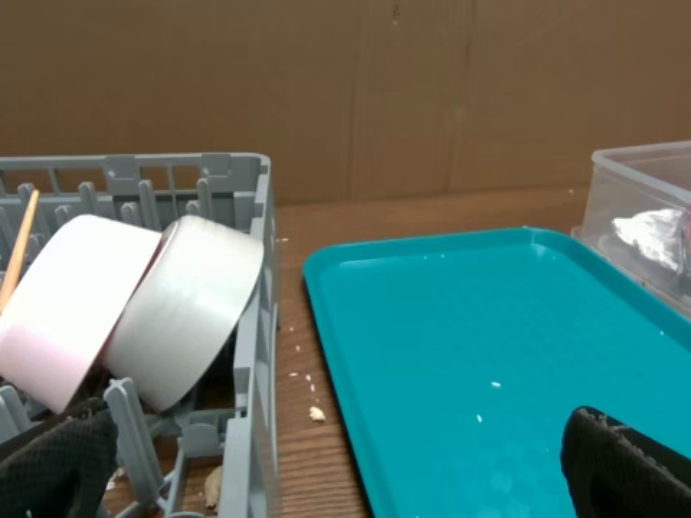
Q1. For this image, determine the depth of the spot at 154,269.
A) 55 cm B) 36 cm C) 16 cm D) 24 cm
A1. D) 24 cm

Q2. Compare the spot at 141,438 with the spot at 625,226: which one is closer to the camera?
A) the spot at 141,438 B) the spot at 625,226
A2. A) the spot at 141,438

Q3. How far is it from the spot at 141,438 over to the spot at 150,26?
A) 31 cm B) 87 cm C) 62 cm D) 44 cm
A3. D) 44 cm

